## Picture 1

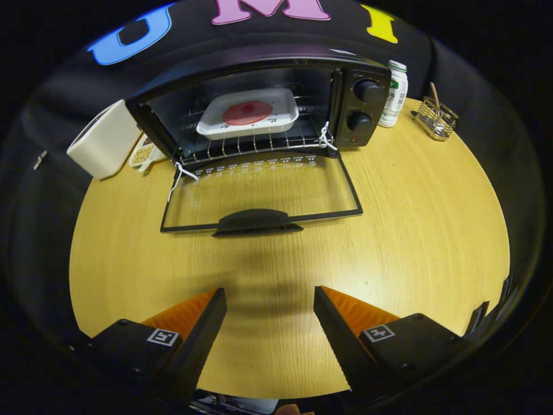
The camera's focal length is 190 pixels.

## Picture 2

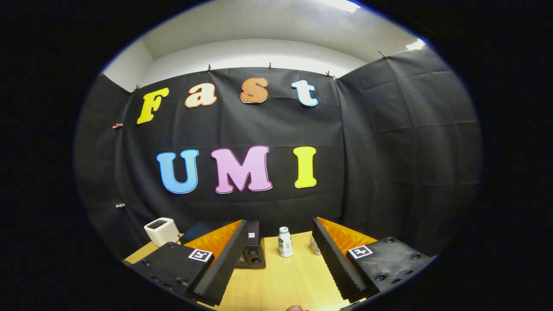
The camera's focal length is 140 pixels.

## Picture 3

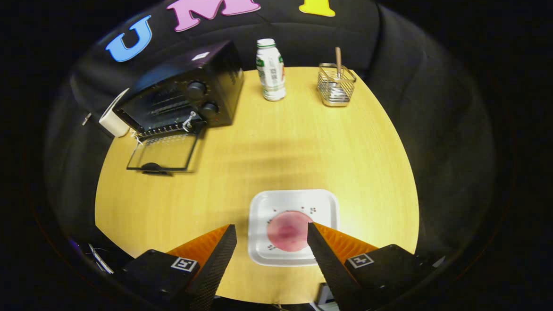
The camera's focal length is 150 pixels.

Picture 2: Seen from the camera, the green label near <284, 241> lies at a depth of 53 centimeters.
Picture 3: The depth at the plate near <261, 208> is 26 centimeters.
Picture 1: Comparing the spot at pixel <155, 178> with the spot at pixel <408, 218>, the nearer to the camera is the spot at pixel <408, 218>.
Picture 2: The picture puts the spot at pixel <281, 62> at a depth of 110 centimeters.
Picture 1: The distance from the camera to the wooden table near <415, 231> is 23 centimeters.
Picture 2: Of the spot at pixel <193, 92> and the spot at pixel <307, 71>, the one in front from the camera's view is the spot at pixel <193, 92>.
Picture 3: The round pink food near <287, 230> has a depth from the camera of 23 centimeters.
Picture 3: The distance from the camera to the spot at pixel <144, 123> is 37 centimeters.
